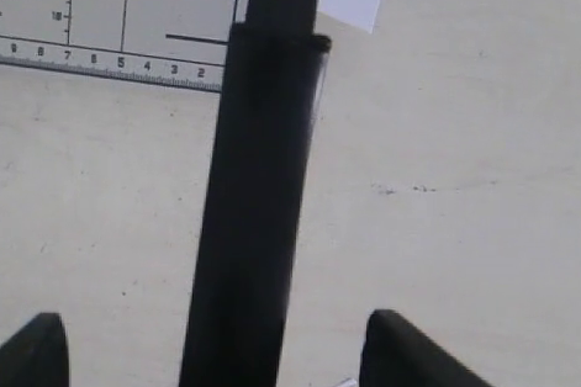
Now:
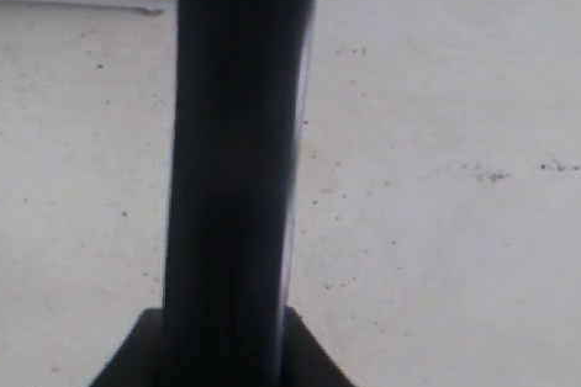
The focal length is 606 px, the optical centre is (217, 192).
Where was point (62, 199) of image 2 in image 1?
[144, 188]
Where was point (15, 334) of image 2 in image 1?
[113, 261]
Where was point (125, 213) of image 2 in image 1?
[180, 199]
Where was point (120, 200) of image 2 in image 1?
[178, 191]
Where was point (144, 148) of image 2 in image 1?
[194, 163]
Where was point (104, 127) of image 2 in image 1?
[171, 149]
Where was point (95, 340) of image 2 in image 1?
[159, 267]
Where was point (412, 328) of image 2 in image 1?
[337, 270]
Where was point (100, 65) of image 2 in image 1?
[172, 114]
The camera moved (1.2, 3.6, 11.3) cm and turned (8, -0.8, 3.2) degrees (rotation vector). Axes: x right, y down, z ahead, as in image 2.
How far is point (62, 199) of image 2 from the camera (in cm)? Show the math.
In image 1: (144, 188)
Lens distortion: small
With the camera's turn undone = (144, 188) rotated by (-8, 0.8, -3.2) degrees = (154, 277)
Shift in x = 154 - 62 = 92 px
Pixels from centre = 154 - 217 = -63 px
Depth = (focal length × move right - pixels from centre × move ahead) / shift = (606 × 1.2 - (-63) × 11.3) / 92 = (727.2 - (-711.9)) / 92 = 1439.1 / 92 = 15.6 cm
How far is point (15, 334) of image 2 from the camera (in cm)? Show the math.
In image 1: (113, 261)
Lens distortion: small
With the camera's turn undone = (113, 261) rotated by (-8, 0.8, -3.2) degrees = (126, 354)
Shift in x = 126 - 15 = 111 px
Pixels from centre = 126 - 217 = -91 px
Depth = (focal length × move right - pixels from centre × move ahead) / shift = (606 × 1.2 - (-91) × 11.3) / 111 = (727.2 - (-1028.3)) / 111 = 1755.5 / 111 = 15.8 cm
